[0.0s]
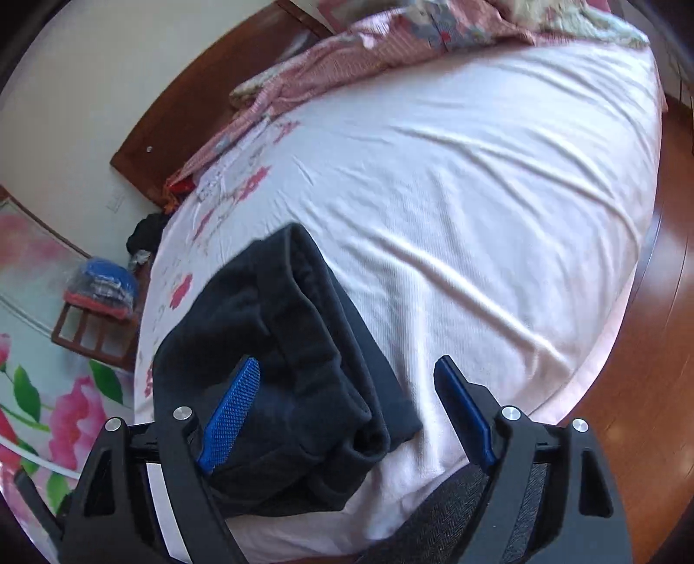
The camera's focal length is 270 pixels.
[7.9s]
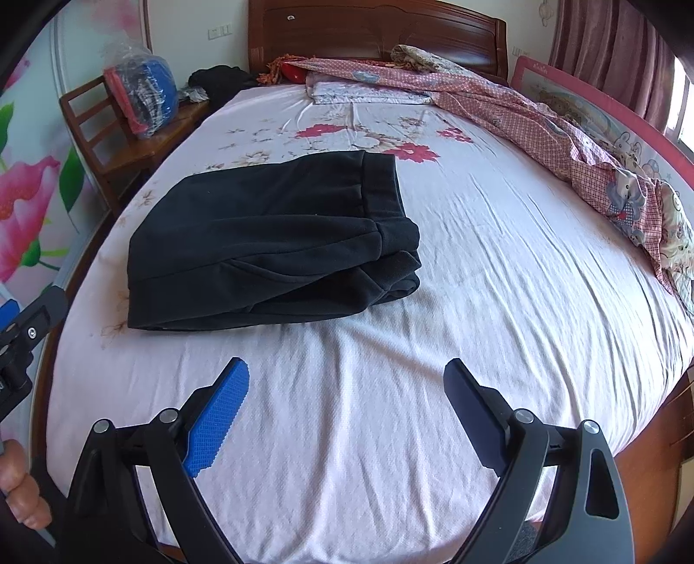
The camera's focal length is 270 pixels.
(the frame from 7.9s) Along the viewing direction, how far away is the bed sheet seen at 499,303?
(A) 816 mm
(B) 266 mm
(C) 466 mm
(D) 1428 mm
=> (B) 266 mm
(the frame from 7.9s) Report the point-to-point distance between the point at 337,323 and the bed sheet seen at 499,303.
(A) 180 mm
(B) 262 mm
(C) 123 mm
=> (A) 180 mm
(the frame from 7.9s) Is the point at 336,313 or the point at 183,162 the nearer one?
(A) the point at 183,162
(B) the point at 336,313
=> (B) the point at 336,313
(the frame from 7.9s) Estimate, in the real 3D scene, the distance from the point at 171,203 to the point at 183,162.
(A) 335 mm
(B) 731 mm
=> (A) 335 mm
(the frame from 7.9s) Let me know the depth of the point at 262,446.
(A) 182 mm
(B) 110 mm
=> (A) 182 mm
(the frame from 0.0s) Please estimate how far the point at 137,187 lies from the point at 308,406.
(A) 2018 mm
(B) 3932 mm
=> (A) 2018 mm
